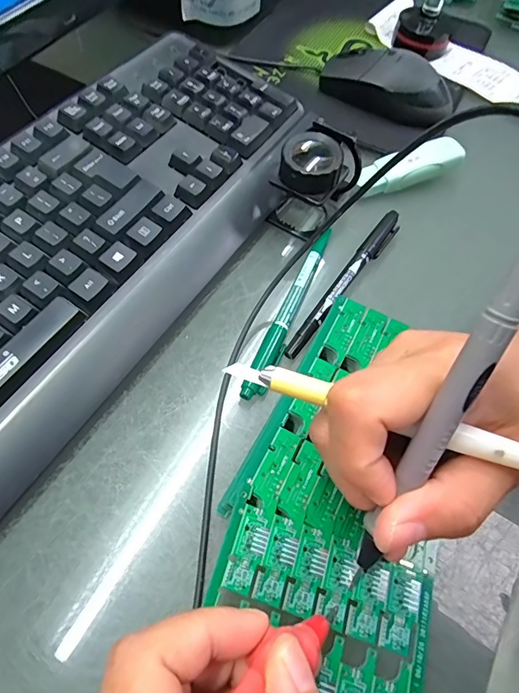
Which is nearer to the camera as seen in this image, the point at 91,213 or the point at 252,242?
the point at 91,213

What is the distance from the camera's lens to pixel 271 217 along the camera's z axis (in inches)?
12.30

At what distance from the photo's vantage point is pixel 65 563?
19.7cm

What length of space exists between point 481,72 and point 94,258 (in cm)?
40.3

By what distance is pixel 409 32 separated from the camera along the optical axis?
41.7cm

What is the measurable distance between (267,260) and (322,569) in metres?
0.19

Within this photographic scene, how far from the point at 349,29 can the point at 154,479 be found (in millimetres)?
474

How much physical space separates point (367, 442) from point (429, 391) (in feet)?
0.08

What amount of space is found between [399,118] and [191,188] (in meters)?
0.21

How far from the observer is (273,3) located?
453 mm

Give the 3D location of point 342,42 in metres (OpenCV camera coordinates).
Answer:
(0.080, -0.297, 0.434)

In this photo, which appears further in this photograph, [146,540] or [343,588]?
[146,540]

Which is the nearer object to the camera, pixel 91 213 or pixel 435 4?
pixel 91 213

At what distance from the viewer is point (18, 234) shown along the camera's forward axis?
243 mm

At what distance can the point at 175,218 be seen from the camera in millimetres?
271

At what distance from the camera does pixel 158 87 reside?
12.43 inches

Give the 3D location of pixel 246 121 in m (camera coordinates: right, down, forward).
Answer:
(-0.010, -0.164, 0.320)

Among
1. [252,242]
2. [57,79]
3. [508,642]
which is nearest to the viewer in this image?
[508,642]

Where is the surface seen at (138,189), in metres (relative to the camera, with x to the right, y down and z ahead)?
(-0.077, -0.100, 0.274)

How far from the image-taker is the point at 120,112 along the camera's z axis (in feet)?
0.98

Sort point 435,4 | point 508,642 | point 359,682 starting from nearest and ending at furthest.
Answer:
point 359,682, point 508,642, point 435,4

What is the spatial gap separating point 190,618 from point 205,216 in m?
0.23

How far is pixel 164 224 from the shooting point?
10.48 inches
